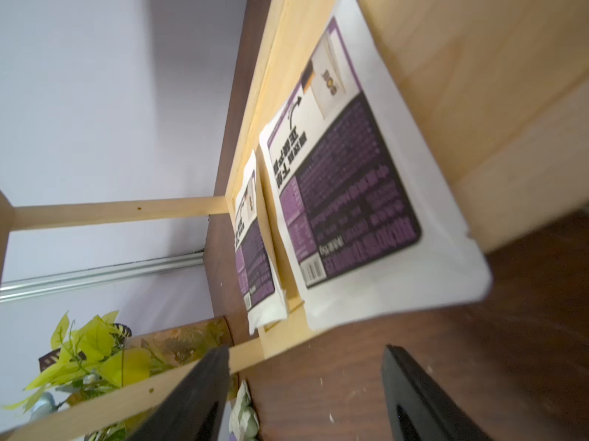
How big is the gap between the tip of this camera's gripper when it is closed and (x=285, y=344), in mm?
106

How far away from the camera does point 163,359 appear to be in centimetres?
40.8

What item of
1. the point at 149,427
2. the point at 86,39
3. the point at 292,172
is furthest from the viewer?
the point at 86,39

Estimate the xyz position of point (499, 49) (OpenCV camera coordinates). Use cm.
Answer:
(5.2, -4.0, 6.3)

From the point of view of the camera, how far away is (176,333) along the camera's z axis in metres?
0.443

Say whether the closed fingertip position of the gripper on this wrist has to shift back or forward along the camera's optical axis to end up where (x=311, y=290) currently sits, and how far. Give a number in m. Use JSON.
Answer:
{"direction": "forward", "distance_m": 0.040}

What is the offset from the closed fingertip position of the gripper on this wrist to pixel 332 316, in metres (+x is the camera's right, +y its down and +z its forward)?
(0.019, -0.006, 0.031)

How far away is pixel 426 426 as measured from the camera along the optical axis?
59 mm

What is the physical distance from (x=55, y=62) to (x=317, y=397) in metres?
0.413

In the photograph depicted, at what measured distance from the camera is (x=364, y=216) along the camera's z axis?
10.0 cm

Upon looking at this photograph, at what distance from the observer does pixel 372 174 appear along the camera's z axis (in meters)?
0.095

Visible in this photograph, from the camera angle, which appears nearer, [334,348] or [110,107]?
[334,348]

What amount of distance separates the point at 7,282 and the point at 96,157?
0.435m

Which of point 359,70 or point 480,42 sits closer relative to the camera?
point 480,42

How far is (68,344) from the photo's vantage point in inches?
13.91

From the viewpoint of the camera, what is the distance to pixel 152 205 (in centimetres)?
27.5

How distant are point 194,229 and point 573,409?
0.680 m

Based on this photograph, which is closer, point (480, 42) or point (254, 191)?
point (480, 42)

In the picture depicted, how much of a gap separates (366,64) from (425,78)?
0.081ft

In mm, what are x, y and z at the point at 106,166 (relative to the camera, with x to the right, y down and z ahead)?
(-307, -82, 402)

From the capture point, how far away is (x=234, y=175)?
269 millimetres

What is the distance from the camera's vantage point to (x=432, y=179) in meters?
0.081

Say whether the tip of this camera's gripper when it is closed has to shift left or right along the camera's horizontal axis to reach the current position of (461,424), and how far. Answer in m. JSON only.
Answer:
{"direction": "right", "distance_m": 0.037}

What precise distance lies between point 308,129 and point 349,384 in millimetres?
152

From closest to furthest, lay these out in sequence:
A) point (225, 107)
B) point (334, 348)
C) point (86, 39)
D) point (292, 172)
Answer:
point (292, 172), point (334, 348), point (86, 39), point (225, 107)

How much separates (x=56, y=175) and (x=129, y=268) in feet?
1.149

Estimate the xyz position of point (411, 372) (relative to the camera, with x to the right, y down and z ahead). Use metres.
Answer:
(0.034, 0.042, 0.073)
